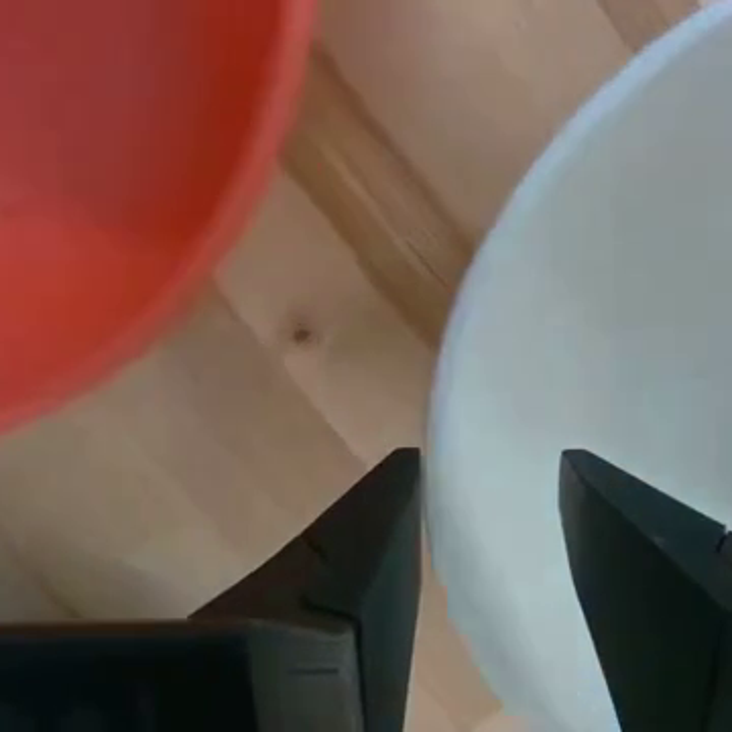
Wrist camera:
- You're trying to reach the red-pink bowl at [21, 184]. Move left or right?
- left
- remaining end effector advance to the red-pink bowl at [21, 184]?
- roughly 6.2 cm
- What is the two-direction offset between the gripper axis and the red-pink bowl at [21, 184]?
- 10.9 cm to the left and 4.1 cm up
